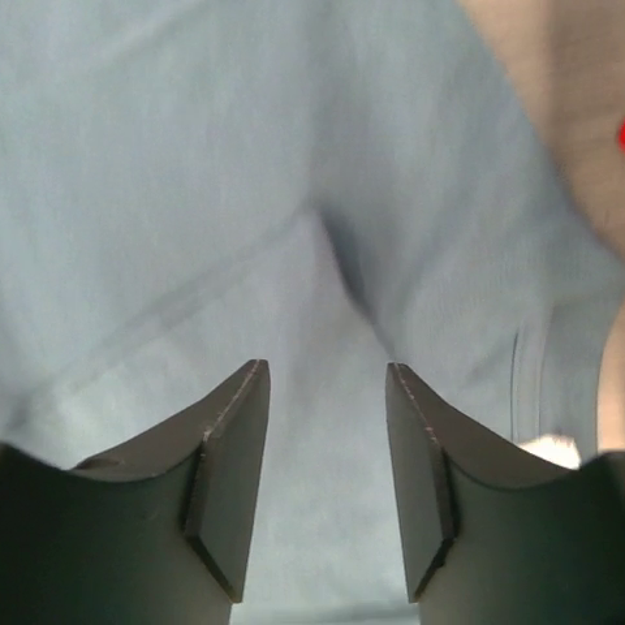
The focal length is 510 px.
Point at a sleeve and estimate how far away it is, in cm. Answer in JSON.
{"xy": [483, 280], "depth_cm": 19.5}
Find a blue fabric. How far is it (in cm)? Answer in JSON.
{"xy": [171, 192], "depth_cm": 21.3}
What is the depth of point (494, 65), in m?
0.179
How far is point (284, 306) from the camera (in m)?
0.214
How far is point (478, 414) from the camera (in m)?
0.207
